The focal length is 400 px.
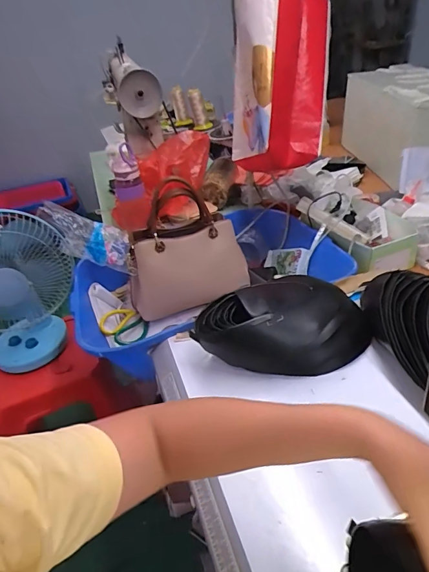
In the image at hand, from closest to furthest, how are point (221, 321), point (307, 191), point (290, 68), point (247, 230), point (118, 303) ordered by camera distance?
point (221, 321) → point (290, 68) → point (118, 303) → point (247, 230) → point (307, 191)

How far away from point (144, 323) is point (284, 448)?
630 millimetres

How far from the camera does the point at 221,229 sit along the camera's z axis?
896 millimetres

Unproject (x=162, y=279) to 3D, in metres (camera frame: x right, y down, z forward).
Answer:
(-0.121, -0.016, 0.923)

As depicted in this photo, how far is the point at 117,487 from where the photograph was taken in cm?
31.8

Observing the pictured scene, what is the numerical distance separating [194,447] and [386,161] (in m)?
1.536

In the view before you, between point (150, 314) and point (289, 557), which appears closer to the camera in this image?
point (289, 557)

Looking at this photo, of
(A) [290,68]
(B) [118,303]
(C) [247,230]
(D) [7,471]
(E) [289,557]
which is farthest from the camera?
(C) [247,230]

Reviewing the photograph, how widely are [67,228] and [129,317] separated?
0.274m

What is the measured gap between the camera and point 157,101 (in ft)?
3.558

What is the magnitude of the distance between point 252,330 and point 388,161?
4.173 feet

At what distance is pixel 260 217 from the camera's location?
3.750 ft

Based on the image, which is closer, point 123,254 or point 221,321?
point 221,321

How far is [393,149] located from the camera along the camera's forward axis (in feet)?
5.012

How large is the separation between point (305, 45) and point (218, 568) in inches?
38.43

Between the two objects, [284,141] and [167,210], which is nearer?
[284,141]

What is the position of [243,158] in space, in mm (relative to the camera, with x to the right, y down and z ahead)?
(78, -338, 1055)

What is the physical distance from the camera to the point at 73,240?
104.4cm

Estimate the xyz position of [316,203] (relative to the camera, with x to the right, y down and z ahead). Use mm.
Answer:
(271, -221, 1060)

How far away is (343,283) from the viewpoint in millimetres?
815

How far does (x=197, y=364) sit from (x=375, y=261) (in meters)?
0.517

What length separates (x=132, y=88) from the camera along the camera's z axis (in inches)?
41.65

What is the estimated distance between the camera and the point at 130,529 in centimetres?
116.2
